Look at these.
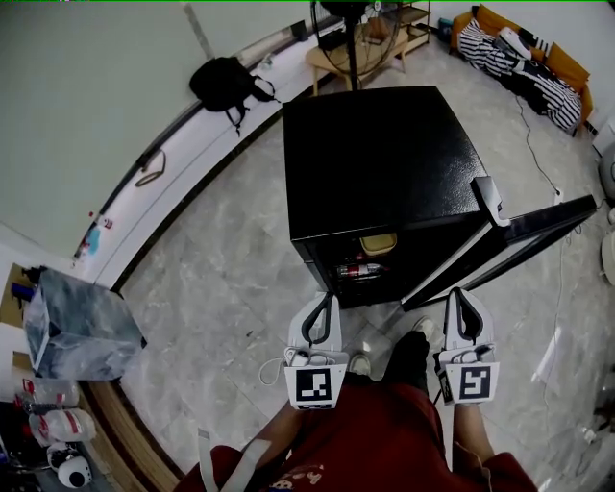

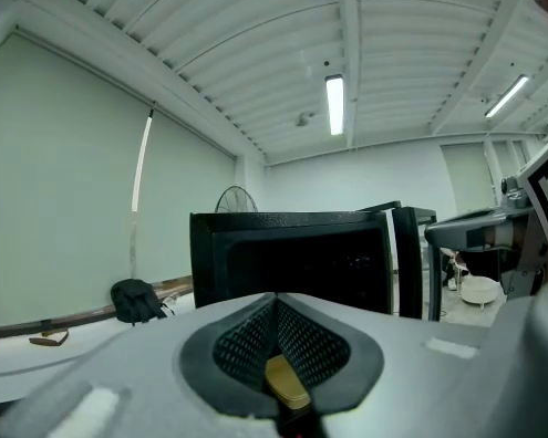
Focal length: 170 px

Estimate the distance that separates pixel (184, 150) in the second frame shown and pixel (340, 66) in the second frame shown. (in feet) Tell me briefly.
Around 7.1 feet.

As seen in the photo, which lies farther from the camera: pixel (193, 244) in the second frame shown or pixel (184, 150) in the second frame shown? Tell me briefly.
My answer is pixel (184, 150) in the second frame shown.

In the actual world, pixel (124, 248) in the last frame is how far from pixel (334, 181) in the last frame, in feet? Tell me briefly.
approx 11.4 feet

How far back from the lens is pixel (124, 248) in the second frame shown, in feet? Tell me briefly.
Estimated at 3.8 feet.

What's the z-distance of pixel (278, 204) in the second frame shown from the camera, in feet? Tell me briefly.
The camera is 11.6 feet from pixel (278, 204) in the second frame shown.

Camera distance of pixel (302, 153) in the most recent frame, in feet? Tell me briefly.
It's roughly 11.1 feet from the lens.

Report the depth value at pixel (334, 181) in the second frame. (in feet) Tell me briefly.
Roughly 10.8 feet from the viewpoint.

